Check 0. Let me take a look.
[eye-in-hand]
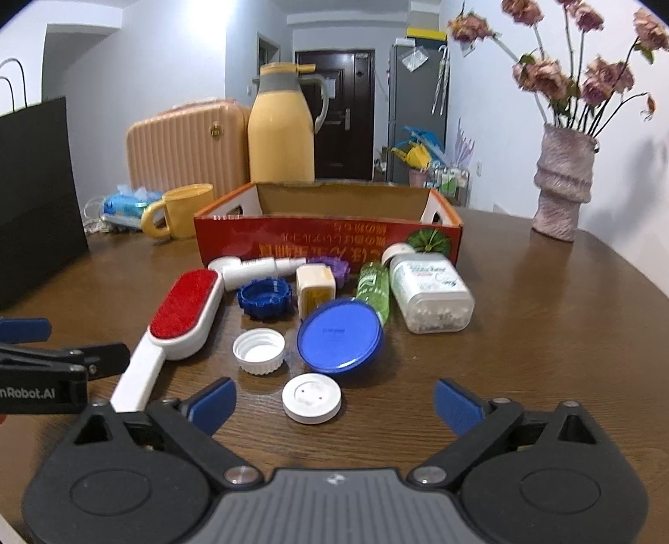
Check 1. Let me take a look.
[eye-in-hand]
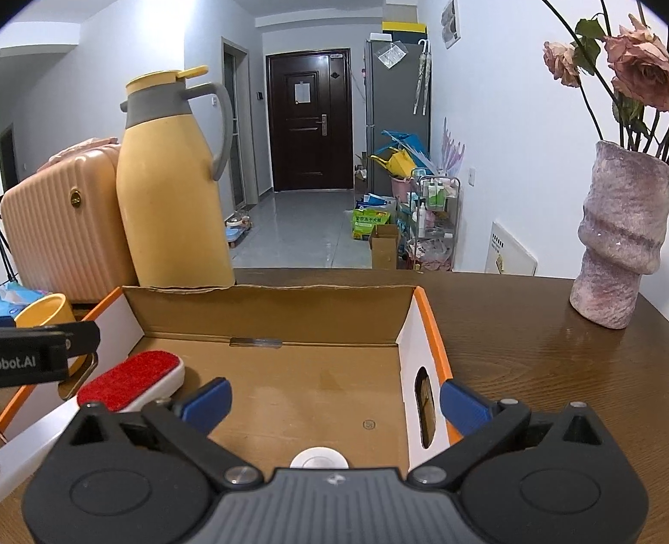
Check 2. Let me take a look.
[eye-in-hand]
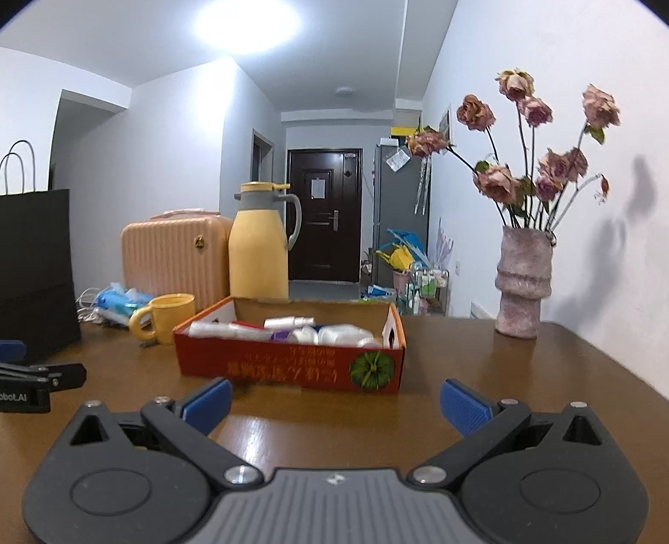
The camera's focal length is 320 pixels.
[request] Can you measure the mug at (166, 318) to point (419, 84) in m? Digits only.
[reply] 3.491
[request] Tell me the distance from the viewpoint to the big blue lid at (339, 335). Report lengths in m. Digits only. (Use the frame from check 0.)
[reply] 0.236
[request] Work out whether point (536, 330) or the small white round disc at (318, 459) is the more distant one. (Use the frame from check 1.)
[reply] point (536, 330)
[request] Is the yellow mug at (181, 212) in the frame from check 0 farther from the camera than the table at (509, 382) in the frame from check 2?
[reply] Yes
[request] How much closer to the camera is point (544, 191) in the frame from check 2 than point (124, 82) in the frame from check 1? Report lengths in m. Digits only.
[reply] 1.526
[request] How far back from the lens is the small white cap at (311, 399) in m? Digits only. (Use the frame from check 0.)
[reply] 0.200
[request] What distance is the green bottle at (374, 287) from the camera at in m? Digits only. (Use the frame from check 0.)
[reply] 0.294
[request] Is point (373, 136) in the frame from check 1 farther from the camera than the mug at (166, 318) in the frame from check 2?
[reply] Yes
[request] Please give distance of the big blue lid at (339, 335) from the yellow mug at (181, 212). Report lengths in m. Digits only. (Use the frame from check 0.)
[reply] 0.392
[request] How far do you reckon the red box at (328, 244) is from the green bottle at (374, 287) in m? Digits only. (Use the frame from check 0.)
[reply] 0.096
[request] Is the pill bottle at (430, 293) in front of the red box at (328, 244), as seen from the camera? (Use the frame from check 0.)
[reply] Yes
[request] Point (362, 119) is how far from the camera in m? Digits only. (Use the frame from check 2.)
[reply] 4.487
